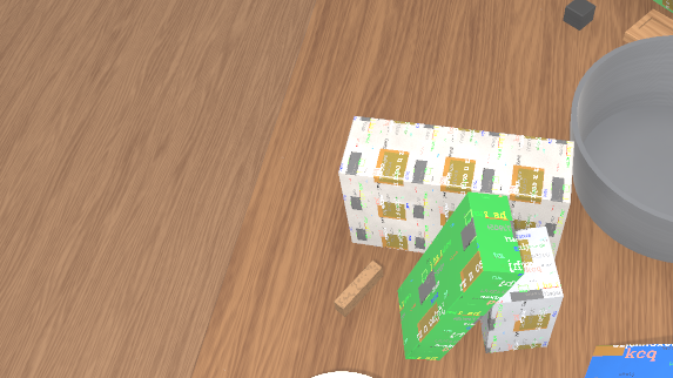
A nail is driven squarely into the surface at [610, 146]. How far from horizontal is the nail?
Roughly 90°.

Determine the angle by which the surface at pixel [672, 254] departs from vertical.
Roughly 11°.

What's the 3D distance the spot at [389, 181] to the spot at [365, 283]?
Roughly 10.4 cm.

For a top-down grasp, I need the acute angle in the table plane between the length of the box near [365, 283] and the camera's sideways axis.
Roughly 48°.

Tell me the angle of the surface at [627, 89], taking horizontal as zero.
Roughly 80°.

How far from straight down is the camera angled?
Roughly 34°.

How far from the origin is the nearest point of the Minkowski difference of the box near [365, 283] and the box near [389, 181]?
Roughly 2.3 cm.

